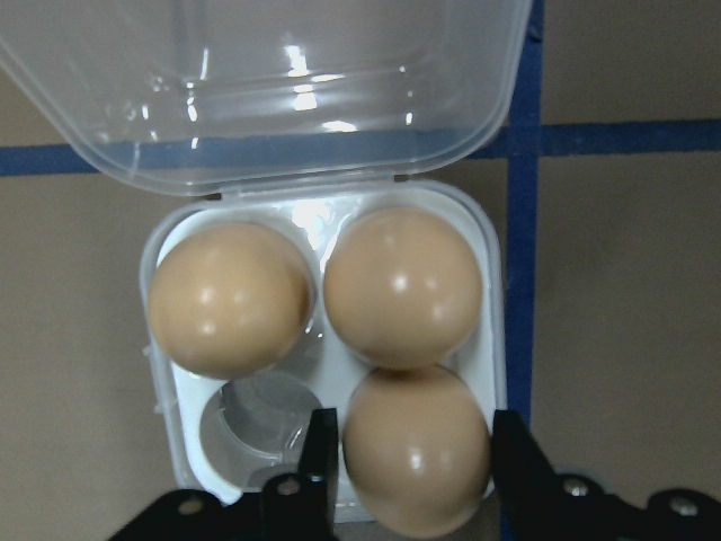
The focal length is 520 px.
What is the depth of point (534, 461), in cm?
12.3
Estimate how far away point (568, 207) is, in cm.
17.3
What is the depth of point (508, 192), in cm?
17.3
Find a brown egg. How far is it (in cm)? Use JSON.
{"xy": [229, 298], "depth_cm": 12.4}
